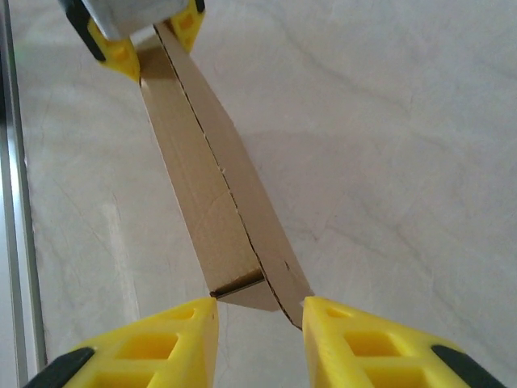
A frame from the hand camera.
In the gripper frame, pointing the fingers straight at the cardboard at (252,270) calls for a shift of 3 mm to the left and 26 mm down.
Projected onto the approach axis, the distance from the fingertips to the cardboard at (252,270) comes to 51 mm.
